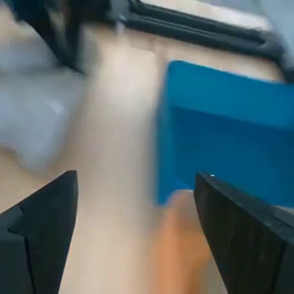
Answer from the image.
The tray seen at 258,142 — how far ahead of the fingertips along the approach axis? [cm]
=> 24.7 cm
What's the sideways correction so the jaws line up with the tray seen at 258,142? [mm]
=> right 194 mm
